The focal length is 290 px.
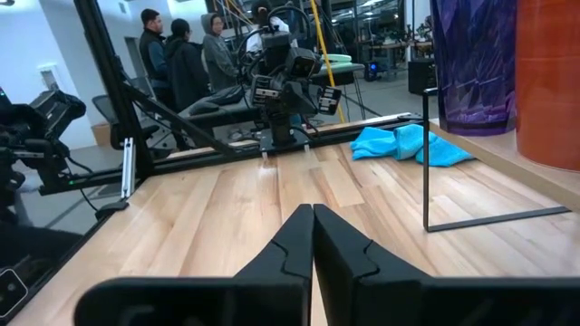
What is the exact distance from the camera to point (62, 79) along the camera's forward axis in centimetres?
336.4

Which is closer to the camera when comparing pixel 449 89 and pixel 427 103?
pixel 449 89

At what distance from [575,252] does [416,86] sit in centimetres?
353.7

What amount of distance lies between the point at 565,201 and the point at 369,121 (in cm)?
70.5

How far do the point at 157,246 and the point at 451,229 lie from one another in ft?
1.373

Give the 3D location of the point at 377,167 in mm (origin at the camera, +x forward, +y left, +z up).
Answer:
(581, -177, -5)

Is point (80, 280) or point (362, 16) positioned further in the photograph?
point (362, 16)

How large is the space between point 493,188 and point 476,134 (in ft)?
0.818

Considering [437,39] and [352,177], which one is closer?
[437,39]

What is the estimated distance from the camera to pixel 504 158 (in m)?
0.217

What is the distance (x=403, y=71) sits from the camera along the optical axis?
163.69 inches

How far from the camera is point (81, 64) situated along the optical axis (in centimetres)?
354.2

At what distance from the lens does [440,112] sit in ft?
0.934

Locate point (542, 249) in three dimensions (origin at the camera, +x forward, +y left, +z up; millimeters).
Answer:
(322, -282, -93)

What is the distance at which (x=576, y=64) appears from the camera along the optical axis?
163mm

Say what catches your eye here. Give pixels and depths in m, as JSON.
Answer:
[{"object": "table", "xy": [263, 217], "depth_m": 0.478}]

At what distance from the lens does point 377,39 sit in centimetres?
407.2

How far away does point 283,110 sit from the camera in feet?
1.855
